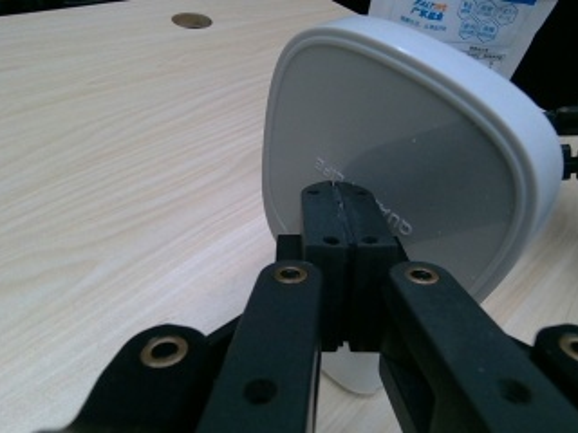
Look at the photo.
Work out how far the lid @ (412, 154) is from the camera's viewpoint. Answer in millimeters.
It's 96 mm away.
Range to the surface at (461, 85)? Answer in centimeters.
Close to 8.1 cm.
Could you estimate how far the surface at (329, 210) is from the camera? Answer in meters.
Its depth is about 0.100 m.
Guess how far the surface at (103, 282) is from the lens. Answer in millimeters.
Estimated at 229 mm.
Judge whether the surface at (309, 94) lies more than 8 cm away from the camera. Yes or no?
yes
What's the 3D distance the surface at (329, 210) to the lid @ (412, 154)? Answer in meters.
Estimated: 0.025 m.
